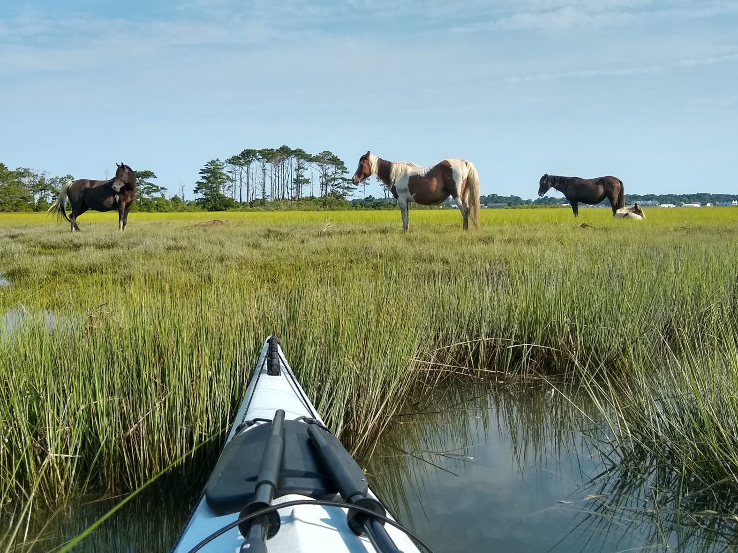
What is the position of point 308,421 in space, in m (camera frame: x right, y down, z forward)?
(-0.28, 0.67, 2.88)

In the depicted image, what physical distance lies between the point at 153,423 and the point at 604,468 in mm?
2482

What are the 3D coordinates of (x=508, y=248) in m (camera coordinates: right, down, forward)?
(2.35, -0.48, 10.48)

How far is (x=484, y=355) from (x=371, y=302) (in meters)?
1.30

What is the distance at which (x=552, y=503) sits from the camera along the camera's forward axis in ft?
10.6

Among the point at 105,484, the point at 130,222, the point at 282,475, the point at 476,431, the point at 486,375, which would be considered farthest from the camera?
the point at 130,222

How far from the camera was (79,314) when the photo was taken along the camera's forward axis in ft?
13.2

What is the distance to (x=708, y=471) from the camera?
9.97 ft

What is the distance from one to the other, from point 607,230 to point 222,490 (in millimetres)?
15472

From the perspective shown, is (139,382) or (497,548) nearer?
(497,548)

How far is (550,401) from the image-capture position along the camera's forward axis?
4.78m

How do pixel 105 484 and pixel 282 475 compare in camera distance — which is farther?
pixel 105 484

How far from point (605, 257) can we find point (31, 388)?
7323 millimetres

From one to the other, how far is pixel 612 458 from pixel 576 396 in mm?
1306

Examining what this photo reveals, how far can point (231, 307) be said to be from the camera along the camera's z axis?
173 inches

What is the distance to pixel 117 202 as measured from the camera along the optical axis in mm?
17415

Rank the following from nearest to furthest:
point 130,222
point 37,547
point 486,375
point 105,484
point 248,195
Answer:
point 37,547 → point 105,484 → point 486,375 → point 130,222 → point 248,195

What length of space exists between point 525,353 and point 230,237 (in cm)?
1106

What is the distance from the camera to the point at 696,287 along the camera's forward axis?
6.44 meters

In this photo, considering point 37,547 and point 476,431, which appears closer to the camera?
point 37,547

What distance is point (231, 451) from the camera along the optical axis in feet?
8.28

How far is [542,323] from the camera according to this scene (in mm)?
5423

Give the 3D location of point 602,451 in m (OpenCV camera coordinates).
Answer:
(1.34, 1.01, 3.67)
